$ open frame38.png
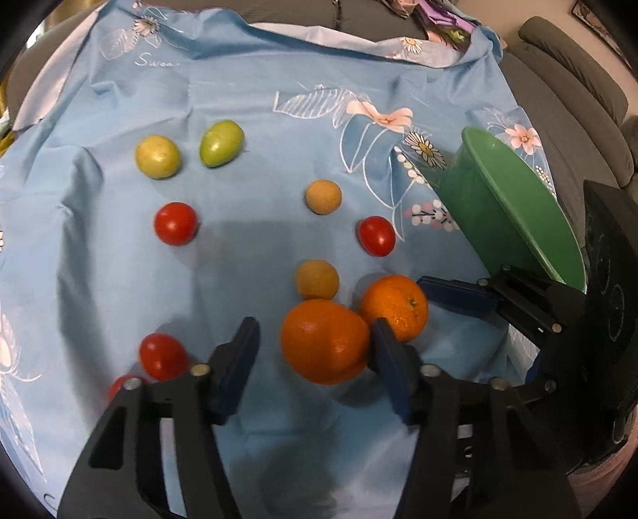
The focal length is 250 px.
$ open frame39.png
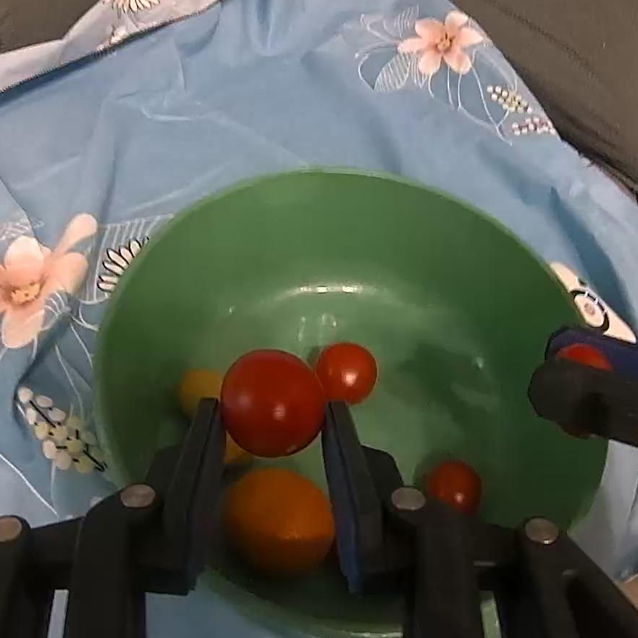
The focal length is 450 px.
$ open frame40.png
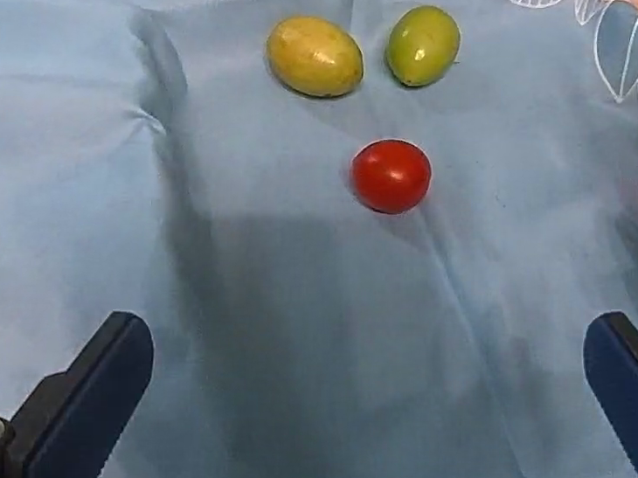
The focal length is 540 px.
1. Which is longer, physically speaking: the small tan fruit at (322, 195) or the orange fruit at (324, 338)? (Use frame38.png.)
orange fruit
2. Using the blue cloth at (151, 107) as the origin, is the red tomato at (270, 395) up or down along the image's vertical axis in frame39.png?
down
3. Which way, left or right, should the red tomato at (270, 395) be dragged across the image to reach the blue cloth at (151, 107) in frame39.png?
left
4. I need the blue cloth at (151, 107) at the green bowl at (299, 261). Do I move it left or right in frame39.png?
right
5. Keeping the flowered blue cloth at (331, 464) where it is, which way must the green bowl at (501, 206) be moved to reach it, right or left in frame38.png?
left
